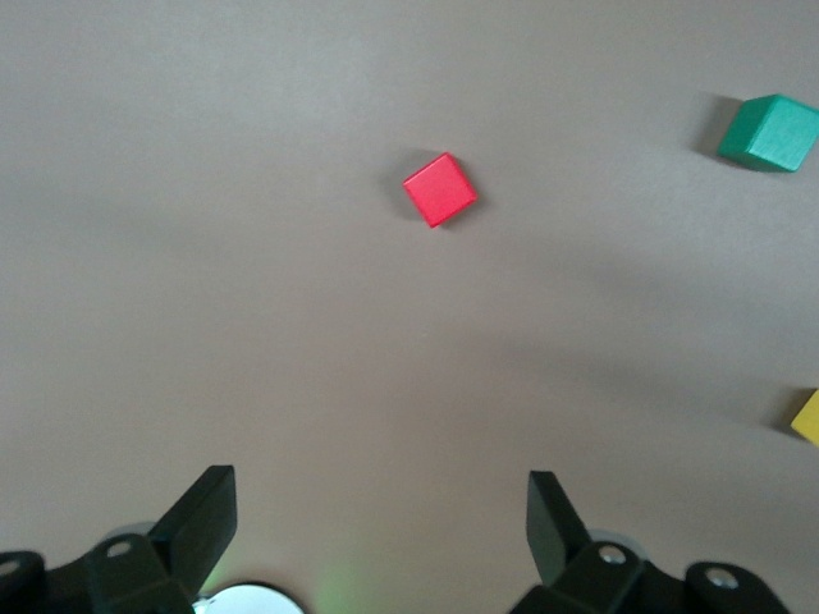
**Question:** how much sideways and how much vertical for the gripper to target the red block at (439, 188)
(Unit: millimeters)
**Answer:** right 33 and up 147

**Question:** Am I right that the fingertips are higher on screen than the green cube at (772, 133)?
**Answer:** no

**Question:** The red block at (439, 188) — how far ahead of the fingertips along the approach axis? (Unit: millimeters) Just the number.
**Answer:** 289

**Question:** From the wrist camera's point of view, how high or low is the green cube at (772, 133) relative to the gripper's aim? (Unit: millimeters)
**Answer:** up 189

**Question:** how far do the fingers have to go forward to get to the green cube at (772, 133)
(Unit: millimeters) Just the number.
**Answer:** 264

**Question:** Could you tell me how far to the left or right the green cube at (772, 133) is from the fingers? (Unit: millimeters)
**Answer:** right 309

